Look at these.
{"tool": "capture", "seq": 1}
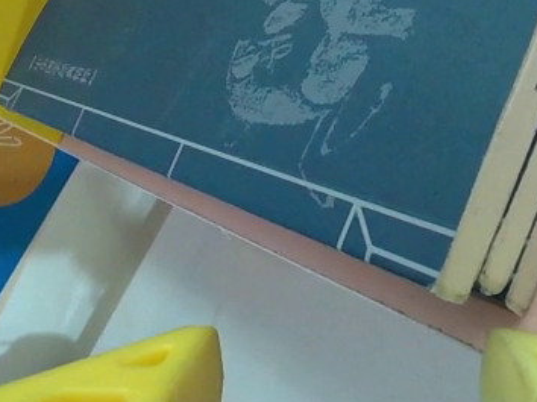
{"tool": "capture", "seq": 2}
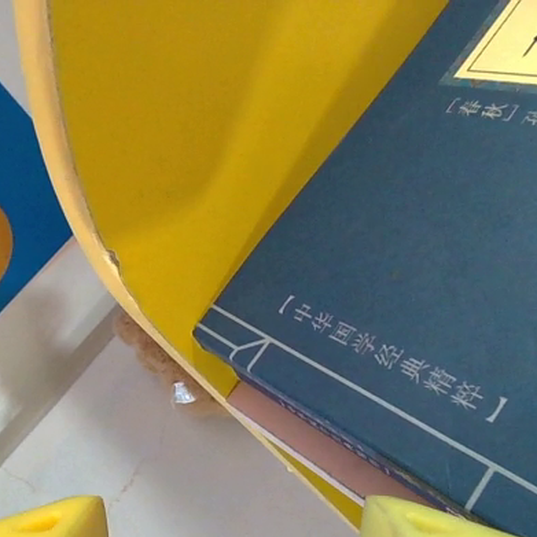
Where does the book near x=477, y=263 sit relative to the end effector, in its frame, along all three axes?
0.045 meters right, then 0.038 meters up, then 0.028 meters forward
